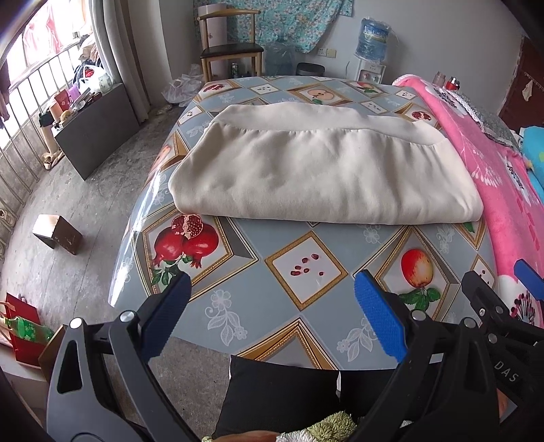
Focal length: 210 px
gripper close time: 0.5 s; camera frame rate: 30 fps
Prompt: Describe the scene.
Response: A cream garment lies spread out on a table covered with a fruit-patterned cloth. Black gripper fingers show at the bottom and right edges. Around the table are a concrete floor, a wooden chair, a water jug and a railing on the left.

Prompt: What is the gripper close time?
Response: The gripper close time is 0.5 s.

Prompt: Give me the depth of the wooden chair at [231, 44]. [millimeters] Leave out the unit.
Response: 1142

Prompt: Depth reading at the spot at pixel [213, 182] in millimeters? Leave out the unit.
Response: 243

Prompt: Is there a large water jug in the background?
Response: Yes, a blue water jug stands near the back wall.

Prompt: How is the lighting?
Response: Bright, even daylight

